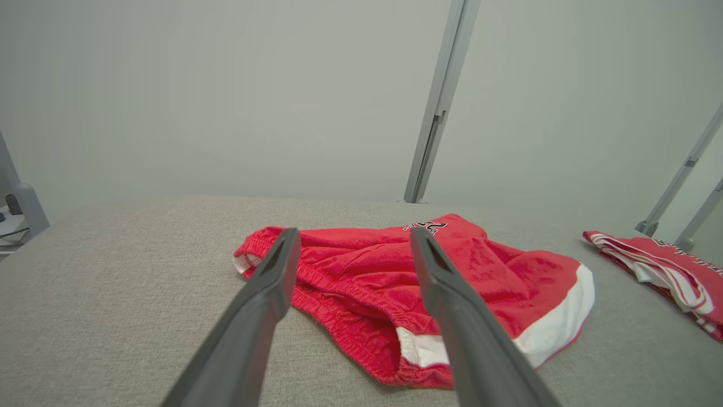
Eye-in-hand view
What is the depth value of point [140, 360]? 19.0cm.
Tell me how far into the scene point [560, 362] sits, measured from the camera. 23.5cm.
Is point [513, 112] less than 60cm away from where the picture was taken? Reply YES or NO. NO.
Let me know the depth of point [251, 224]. 36.5cm.
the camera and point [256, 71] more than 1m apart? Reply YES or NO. NO.
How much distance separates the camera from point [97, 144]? 61.0cm.
